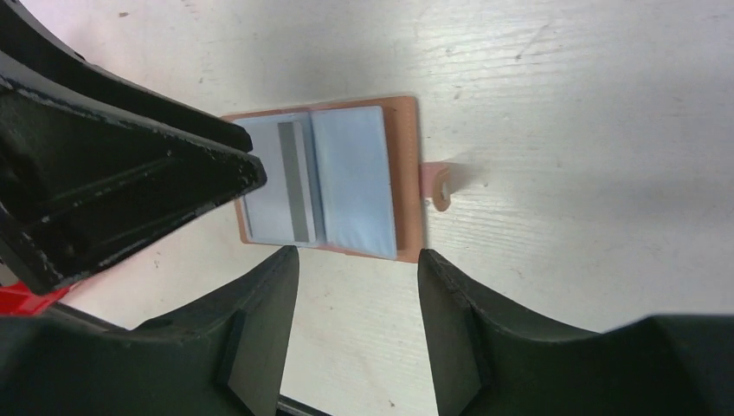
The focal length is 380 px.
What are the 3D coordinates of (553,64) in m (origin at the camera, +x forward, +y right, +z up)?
(0.185, 0.094, 0.071)

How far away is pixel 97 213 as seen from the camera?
0.436 feet

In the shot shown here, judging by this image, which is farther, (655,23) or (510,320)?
(655,23)

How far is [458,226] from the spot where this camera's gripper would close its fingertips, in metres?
0.10

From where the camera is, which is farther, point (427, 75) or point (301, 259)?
point (301, 259)

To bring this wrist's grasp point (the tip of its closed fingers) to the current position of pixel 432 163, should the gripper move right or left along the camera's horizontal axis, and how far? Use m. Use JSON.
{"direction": "right", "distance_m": 0.044}

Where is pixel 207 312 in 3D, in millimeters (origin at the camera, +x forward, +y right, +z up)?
(81, -34, -23)

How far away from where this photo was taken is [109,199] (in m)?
0.13

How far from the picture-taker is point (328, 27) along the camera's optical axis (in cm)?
23.5

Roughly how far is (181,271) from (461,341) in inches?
14.40

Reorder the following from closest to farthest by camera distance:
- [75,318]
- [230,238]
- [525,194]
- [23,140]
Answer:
[23,140], [525,194], [230,238], [75,318]

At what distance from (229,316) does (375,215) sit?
0.17m

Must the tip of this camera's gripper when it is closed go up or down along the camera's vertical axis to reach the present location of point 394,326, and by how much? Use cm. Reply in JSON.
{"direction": "down", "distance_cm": 6.9}

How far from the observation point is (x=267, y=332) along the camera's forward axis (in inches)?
3.85

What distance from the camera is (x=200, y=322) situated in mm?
73

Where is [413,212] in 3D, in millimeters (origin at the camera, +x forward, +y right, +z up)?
(241, 31, -3)

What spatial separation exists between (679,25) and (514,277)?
0.14 m

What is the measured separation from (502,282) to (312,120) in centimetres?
16.0

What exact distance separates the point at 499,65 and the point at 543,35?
2.4 centimetres

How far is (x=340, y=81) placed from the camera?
0.24 m

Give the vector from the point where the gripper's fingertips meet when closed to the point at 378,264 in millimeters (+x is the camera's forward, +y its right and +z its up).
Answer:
(117, 13, -22)

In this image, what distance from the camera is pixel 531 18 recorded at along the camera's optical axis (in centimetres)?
18.5

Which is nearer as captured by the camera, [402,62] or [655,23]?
[655,23]

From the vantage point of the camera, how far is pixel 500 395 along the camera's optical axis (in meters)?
0.06

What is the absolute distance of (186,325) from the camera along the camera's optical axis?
71mm

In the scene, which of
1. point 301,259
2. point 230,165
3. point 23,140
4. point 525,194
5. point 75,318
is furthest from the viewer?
point 75,318
